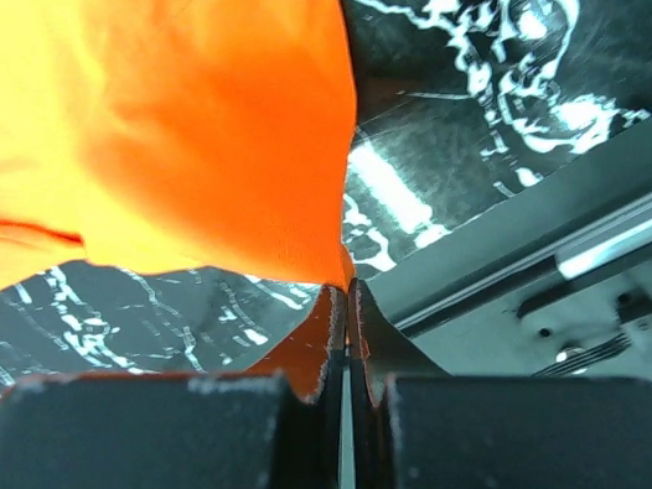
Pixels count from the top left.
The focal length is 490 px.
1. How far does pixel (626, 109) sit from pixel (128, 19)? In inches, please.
About 9 inches.
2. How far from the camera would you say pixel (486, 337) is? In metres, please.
0.26 metres from the camera.
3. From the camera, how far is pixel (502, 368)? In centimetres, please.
Maybe 27 centimetres.
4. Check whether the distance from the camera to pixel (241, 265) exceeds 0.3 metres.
no
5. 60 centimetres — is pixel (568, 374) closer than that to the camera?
yes
